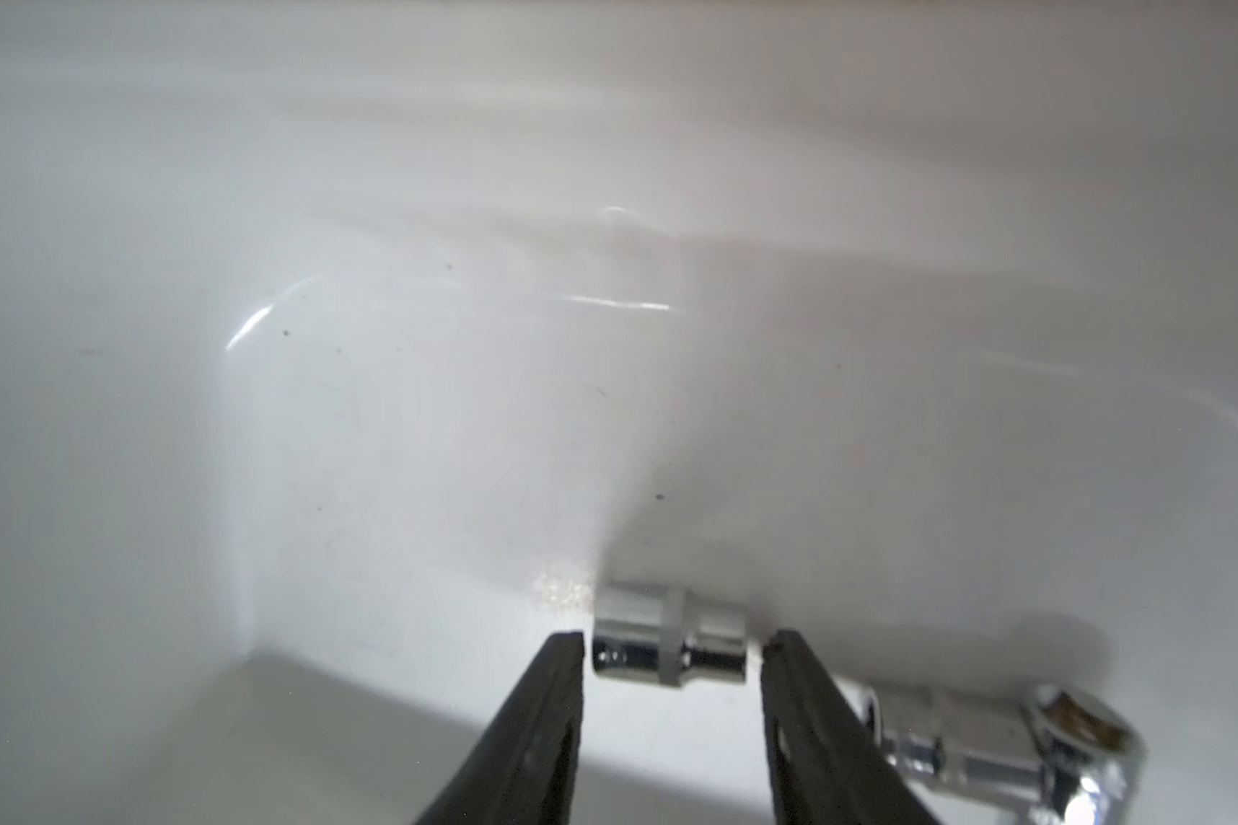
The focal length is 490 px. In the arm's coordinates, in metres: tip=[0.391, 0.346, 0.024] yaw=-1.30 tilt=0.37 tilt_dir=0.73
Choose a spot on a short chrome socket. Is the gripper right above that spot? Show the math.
Short chrome socket: at (669, 645)
Spot straight below the gripper: (662, 666)
Error right in the image ≈ 0.002 m
Error up in the image ≈ 0.008 m
Image right, in the arm's axes = (cos(yaw), sin(yaw)) = (cos(-1.30), sin(-1.30)) = (0.267, -0.964)
Image up, in the arm's axes = (-sin(yaw), cos(yaw)) = (0.964, 0.267)
Move = error right * image right + error up * image up = 0.002 * (0.267, -0.964) + 0.008 * (0.964, 0.267) = (0.008, 0.000) m
Target = tip + move = (0.391, 0.346) + (0.008, 0.000) = (0.399, 0.346) m
Length of the move = sqrt(0.008^2 + 0.000^2) = 0.008 m
Lined up (within 0.02 m)? 0.008 < 0.02, so yes
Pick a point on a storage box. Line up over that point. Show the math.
Storage box: at (414, 446)
Spot straight below the gripper: (662, 666)
Error right in the image ≈ -0.057 m
Error up in the image ≈ 0.038 m
Image right, in the arm's axes = (cos(yaw), sin(yaw)) = (cos(-1.30), sin(-1.30)) = (0.267, -0.964)
Image up, in the arm's axes = (-sin(yaw), cos(yaw)) = (0.964, 0.267)
Move = error right * image right + error up * image up = -0.057 * (0.267, -0.964) + 0.038 * (0.964, 0.267) = (0.021, 0.065) m
Target = tip + move = (0.391, 0.346) + (0.021, 0.065) = (0.412, 0.411) m
Length of the move = sqrt(0.021^2 + 0.065^2) = 0.068 m
Lined up before moving (within 0.02 m)? 0.068 >= 0.02, so no
